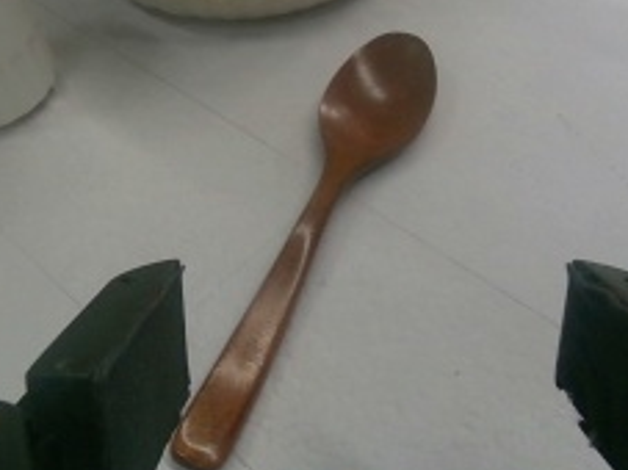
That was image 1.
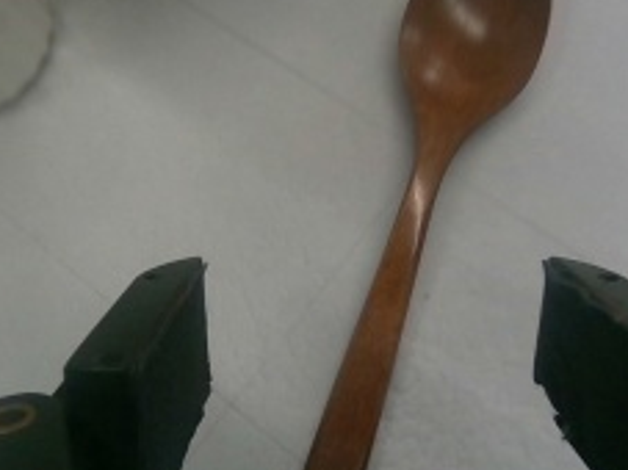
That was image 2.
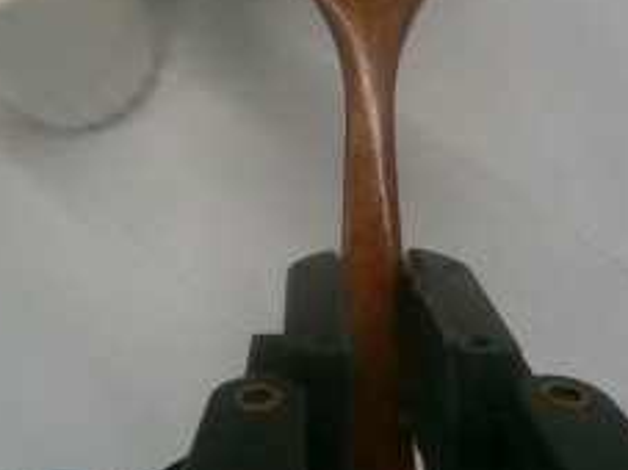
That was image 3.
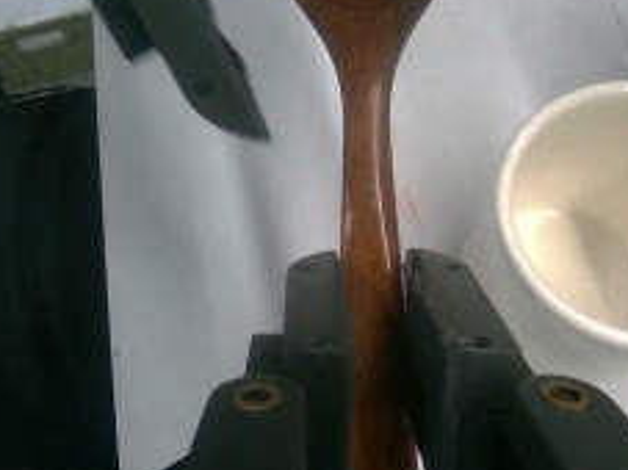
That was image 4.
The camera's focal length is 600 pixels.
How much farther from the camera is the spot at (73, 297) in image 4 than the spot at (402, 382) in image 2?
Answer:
13.4 cm.
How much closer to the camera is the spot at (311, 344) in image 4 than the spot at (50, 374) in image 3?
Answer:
13.0 cm.
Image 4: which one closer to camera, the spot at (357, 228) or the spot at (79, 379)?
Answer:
The spot at (357, 228).
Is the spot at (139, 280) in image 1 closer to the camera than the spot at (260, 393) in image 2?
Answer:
Yes.
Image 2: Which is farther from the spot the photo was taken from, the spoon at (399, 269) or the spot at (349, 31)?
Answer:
The spot at (349, 31).
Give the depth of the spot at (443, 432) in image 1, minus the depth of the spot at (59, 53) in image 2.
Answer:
-4.1 cm.
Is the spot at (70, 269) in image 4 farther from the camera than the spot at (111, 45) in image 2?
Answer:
Yes.
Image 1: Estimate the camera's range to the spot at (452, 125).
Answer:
24.1 cm.
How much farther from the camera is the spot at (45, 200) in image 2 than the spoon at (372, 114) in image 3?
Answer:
7.4 cm.
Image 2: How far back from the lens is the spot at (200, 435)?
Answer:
16.8 cm.
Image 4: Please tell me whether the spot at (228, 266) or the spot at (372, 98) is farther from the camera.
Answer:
The spot at (228, 266).
